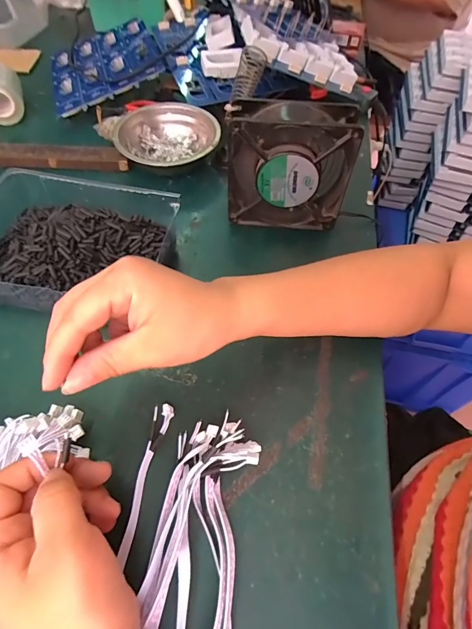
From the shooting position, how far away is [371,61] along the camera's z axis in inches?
39.46

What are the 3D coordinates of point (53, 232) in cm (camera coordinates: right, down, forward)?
(-17.2, -7.7, 33.7)

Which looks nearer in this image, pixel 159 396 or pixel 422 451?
pixel 159 396

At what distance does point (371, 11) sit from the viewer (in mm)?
959

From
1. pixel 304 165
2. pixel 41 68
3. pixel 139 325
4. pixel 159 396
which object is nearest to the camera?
pixel 139 325

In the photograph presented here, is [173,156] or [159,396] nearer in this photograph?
[159,396]

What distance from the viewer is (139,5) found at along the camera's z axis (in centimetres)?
65.5

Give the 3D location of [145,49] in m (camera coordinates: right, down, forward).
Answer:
(-0.134, -0.391, 0.528)

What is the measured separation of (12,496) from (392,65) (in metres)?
1.30

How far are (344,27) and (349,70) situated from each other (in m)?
0.29

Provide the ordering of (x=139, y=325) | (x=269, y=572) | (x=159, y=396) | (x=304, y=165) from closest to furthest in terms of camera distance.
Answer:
(x=139, y=325), (x=269, y=572), (x=159, y=396), (x=304, y=165)

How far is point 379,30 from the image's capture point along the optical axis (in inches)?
39.45

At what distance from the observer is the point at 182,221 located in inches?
16.12

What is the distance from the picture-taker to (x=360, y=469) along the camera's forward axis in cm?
26.6

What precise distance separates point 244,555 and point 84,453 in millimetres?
129

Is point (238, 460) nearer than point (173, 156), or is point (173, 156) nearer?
point (238, 460)

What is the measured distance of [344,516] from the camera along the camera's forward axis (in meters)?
0.25

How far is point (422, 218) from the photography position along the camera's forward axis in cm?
73.8

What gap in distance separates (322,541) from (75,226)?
33.4 centimetres

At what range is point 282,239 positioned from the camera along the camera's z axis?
1.339ft

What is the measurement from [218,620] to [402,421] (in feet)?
1.01

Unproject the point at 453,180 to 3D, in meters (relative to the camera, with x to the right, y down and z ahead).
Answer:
(0.392, -0.242, 0.646)

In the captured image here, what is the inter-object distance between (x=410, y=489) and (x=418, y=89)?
2.617 feet
